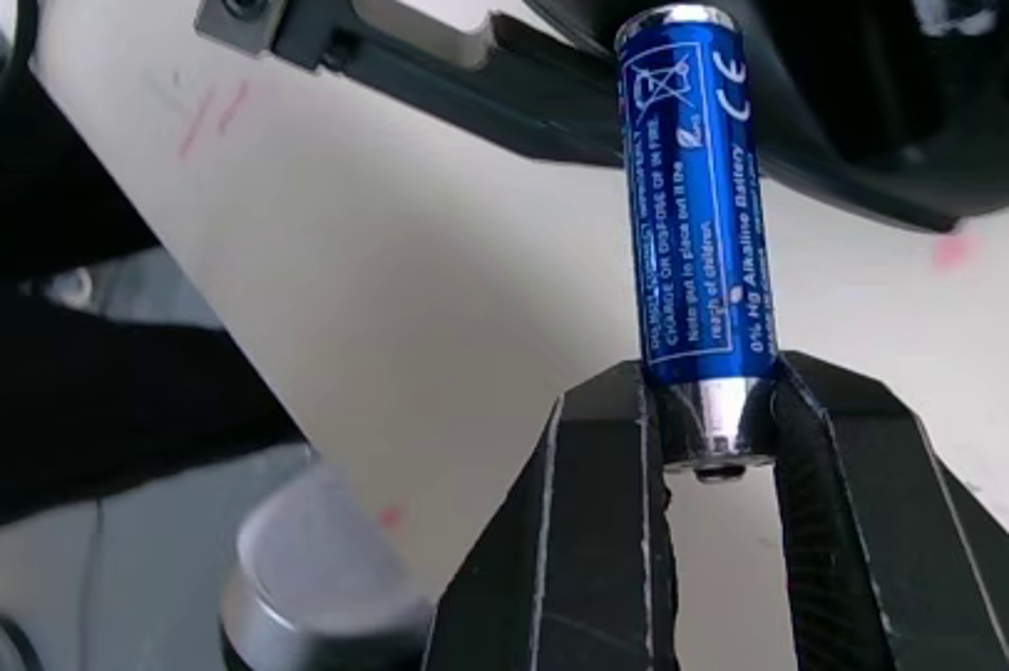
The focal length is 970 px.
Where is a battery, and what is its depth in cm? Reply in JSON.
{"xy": [694, 214], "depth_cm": 9.9}
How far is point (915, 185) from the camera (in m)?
0.138
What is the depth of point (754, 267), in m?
0.099
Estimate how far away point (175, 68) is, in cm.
26.4
